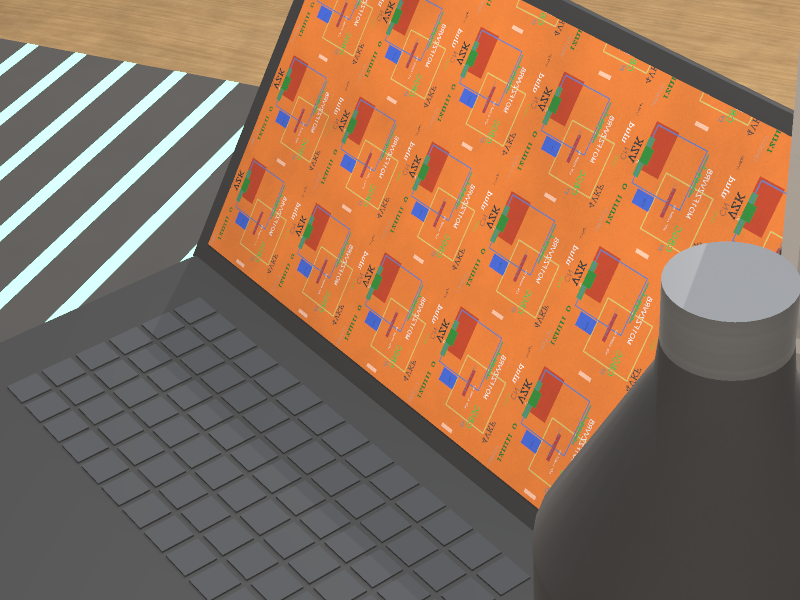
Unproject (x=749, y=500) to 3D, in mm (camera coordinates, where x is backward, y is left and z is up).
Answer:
(-378, -77, -44)

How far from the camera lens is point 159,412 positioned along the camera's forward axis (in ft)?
2.68

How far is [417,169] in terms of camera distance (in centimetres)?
81.1

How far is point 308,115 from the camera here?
0.87m

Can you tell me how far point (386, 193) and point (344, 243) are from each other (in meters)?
0.04

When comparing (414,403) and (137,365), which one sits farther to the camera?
(137,365)

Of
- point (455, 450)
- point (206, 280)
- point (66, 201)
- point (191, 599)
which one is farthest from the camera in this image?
point (66, 201)

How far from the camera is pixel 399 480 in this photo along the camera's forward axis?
76.8 cm

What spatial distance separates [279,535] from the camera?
0.74 metres

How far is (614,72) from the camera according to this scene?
28.88 inches

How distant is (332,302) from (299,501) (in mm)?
121

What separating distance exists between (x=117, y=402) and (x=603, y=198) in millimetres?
259

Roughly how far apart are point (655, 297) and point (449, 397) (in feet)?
0.40

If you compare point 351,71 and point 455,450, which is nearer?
point 455,450

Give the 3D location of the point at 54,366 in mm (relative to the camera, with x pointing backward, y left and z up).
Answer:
(-850, 171, -33)

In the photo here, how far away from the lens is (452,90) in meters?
0.80

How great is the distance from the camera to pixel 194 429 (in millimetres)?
805
